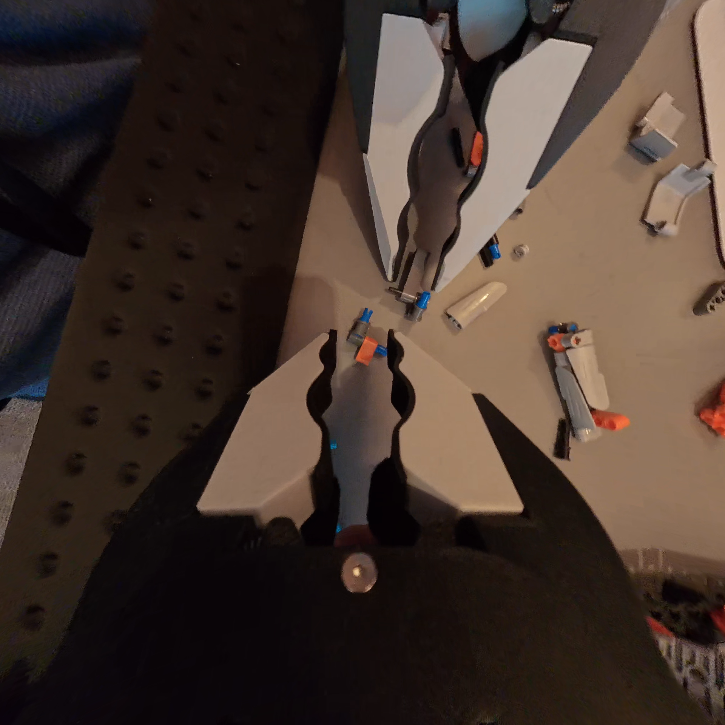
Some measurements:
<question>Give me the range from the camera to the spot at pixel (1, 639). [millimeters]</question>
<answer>127 millimeters.</answer>
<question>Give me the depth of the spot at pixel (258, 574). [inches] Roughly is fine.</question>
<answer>2 inches.</answer>
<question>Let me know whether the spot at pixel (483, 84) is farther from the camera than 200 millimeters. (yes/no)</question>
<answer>No.</answer>
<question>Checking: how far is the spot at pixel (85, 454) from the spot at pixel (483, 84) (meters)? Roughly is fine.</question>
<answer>0.24 meters.</answer>
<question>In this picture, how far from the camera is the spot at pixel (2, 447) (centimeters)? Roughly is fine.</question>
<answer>81 centimeters.</answer>
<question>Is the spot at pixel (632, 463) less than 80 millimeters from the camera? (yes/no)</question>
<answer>No.</answer>
